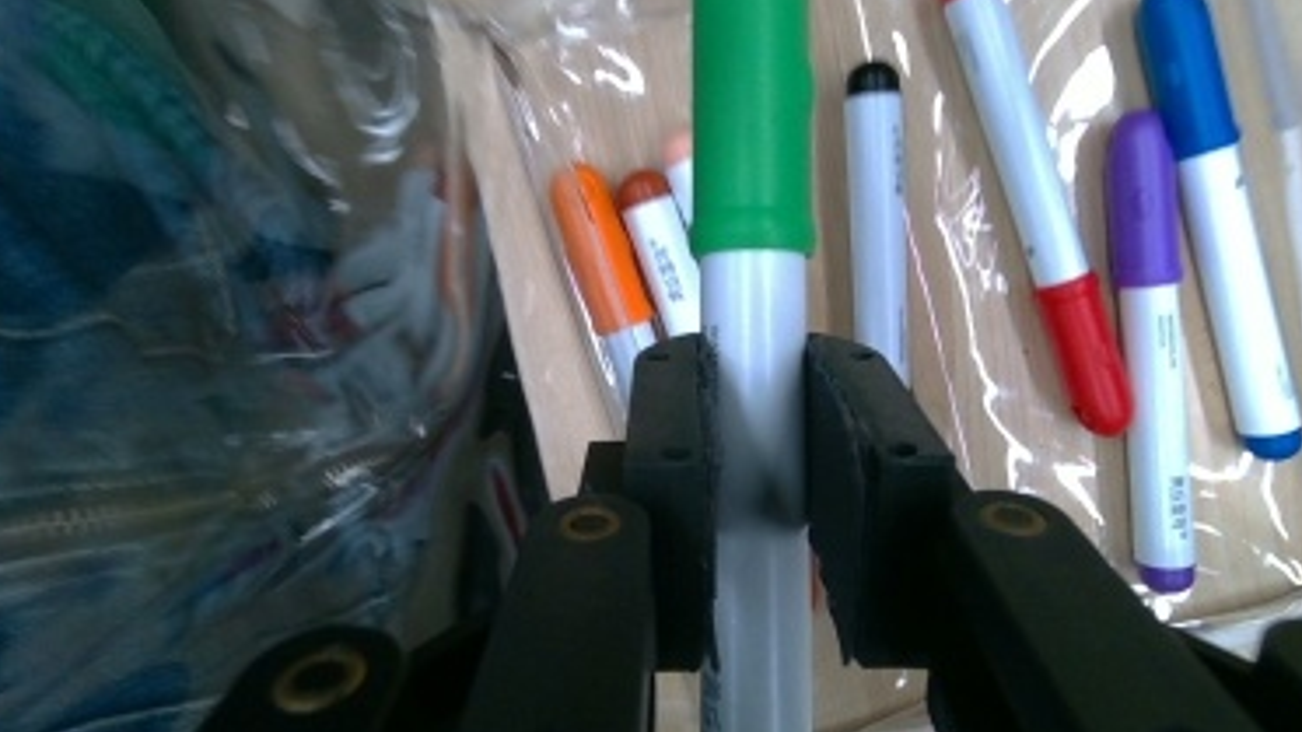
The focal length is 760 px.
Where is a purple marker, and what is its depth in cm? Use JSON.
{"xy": [1139, 159], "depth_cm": 20.1}
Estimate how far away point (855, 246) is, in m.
0.208
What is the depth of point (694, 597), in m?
0.079
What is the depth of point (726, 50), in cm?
11.1
